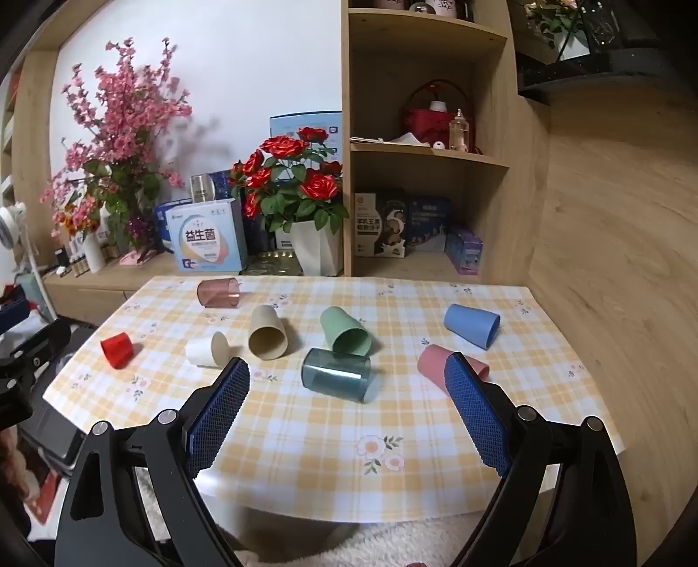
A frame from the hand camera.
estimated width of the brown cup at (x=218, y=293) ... 2.8in
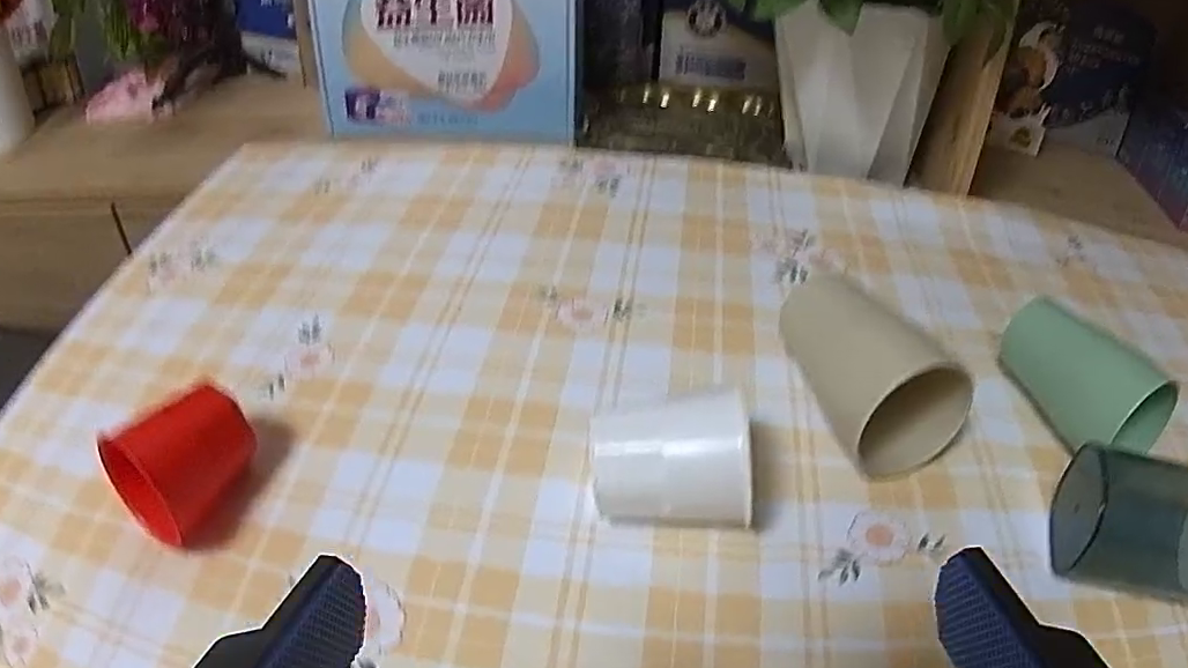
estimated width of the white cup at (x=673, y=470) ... 2.6in
